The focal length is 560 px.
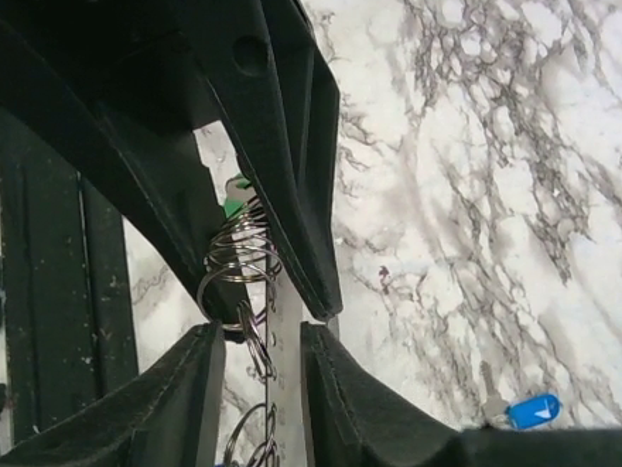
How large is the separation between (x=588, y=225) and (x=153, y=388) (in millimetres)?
528

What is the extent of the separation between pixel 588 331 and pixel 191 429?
0.483 metres

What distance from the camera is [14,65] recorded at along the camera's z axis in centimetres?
12.4

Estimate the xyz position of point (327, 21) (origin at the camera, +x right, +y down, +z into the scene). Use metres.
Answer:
(0.015, -0.207, 0.556)

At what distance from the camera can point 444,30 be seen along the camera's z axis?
58.3 centimetres

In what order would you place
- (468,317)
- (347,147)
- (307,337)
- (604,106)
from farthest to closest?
(604,106)
(347,147)
(468,317)
(307,337)

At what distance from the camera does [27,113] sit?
0.134m

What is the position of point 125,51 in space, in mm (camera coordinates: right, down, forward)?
(-51, -50, 151)

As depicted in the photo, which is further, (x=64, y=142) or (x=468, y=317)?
(x=468, y=317)

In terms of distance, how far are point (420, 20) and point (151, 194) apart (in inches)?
19.78

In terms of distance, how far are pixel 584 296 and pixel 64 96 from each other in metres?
0.492

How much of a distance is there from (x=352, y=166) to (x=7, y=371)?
326 mm

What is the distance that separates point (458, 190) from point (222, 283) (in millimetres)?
392

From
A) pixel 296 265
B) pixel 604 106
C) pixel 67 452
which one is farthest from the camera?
pixel 604 106

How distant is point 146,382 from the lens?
0.316 feet

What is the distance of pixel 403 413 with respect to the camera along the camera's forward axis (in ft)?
0.272

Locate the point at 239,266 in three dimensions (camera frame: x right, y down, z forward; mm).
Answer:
(-22, 10, 166)

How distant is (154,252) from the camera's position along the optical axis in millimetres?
439

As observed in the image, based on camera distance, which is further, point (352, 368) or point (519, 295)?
point (519, 295)

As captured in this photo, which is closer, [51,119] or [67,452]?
[67,452]

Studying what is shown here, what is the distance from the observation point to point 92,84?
0.139 metres

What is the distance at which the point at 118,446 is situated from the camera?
0.067 metres

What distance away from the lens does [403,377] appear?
446 mm
